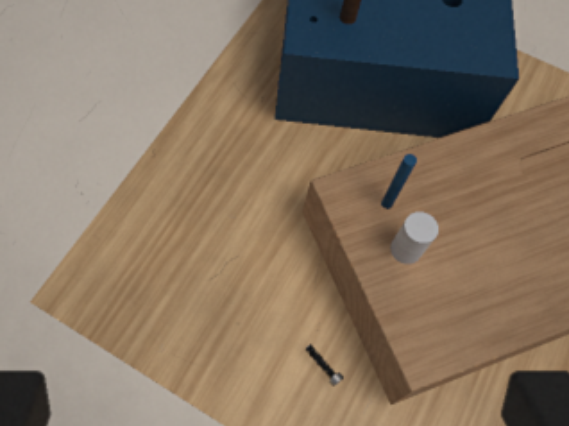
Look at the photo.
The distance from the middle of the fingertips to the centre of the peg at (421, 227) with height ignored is 13.6 cm.
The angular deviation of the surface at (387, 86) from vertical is 0°.
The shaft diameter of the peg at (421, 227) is 1.6 cm.
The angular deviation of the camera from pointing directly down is 26°.
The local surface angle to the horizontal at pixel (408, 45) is 0°.
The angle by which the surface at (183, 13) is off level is 0°.
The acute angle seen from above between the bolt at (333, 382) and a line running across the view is 49°.
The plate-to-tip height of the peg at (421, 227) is 2.9 cm.
